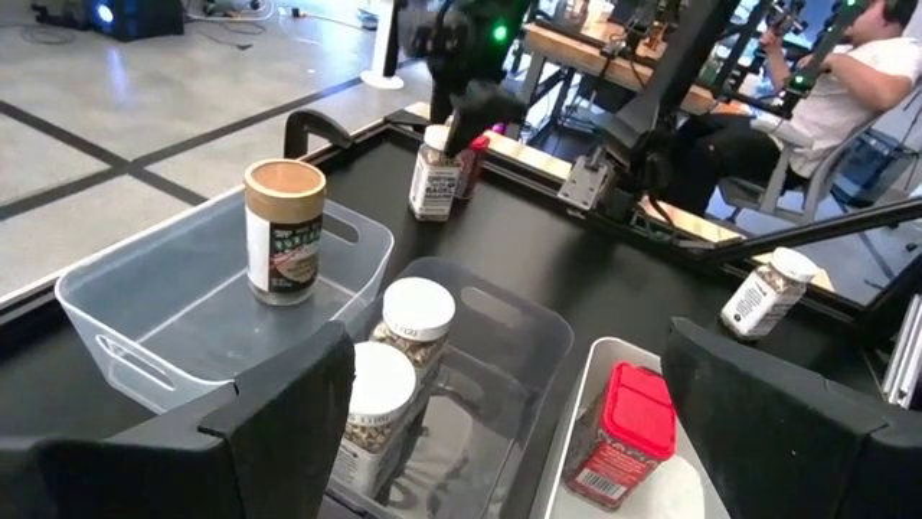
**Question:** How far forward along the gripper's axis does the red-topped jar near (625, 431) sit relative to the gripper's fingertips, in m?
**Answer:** 0.152 metres.

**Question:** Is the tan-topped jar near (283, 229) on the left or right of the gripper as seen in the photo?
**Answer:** Left.

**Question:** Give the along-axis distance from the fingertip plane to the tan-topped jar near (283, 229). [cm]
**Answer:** 25.3 centimetres.

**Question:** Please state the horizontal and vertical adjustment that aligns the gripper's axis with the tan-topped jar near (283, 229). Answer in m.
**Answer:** Left 0.152 metres and down 0.042 metres.

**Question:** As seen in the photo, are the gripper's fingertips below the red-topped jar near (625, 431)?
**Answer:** No.

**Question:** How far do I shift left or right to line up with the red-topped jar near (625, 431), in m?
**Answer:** Right 0.094 metres.

